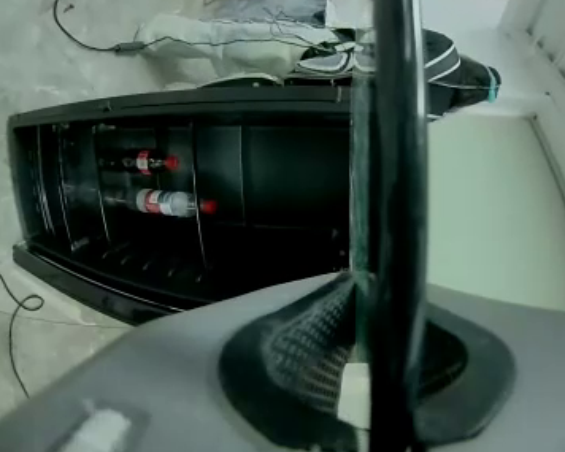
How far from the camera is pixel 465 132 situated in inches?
51.53

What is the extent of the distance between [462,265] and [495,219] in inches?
15.37

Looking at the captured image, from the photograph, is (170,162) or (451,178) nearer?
(170,162)

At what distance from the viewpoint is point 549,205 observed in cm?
101.5

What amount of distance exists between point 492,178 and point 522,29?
198.3cm

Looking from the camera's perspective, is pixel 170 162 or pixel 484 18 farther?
pixel 484 18

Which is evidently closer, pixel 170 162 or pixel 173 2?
pixel 170 162

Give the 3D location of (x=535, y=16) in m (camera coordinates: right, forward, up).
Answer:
(2.429, 0.876, 1.953)

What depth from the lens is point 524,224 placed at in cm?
106.2

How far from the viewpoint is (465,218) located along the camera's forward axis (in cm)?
119.4

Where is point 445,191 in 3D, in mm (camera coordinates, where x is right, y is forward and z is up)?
(1001, 1265, 174)

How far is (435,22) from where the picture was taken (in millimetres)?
1469

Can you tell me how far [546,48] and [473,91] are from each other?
2.003 meters

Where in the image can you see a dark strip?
[391, 73]

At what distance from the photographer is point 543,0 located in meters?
0.689

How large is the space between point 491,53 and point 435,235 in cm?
185.5

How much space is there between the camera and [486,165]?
1.217 meters

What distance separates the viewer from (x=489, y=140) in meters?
1.244
